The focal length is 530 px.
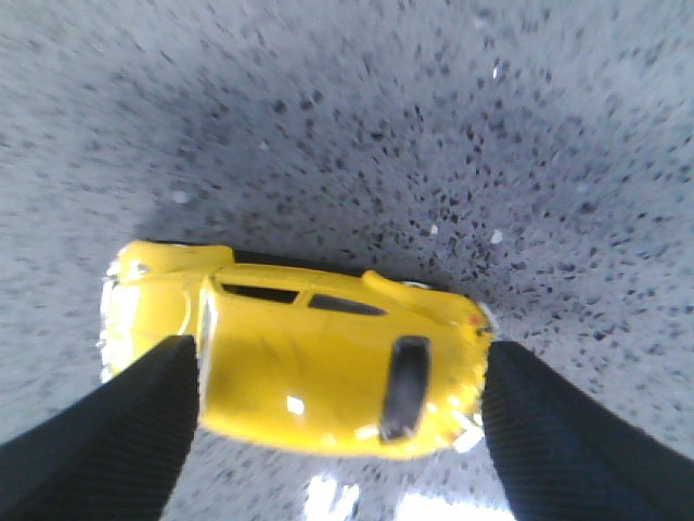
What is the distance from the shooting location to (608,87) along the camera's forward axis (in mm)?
146

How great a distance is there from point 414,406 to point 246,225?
80 millimetres

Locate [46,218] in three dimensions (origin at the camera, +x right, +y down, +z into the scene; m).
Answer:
(-0.097, -0.010, 0.176)

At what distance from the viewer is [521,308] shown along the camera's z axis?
0.16m

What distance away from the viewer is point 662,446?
0.08m

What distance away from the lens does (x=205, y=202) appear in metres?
0.17

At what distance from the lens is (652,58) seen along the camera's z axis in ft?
0.47

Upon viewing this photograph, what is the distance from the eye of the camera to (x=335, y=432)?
111mm

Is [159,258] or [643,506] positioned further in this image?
[159,258]

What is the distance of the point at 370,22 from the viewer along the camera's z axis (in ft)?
0.50

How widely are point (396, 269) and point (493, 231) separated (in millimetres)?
30

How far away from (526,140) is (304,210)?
0.07m

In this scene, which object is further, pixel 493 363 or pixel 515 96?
pixel 515 96

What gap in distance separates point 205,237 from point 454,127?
83mm

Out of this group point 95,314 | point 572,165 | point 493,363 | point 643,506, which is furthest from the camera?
point 95,314

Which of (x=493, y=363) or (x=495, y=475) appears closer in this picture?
(x=493, y=363)

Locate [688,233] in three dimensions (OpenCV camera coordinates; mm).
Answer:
(94, -4, 147)

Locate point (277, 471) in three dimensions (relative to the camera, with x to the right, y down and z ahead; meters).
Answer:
(-0.021, 0.071, 0.171)

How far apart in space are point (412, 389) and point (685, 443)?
0.10 metres

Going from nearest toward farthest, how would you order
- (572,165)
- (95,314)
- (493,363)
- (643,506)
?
(643,506) < (493,363) < (572,165) < (95,314)

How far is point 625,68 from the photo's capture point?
145 mm

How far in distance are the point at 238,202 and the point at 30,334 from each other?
85 mm

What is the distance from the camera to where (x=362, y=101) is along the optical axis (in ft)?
0.51
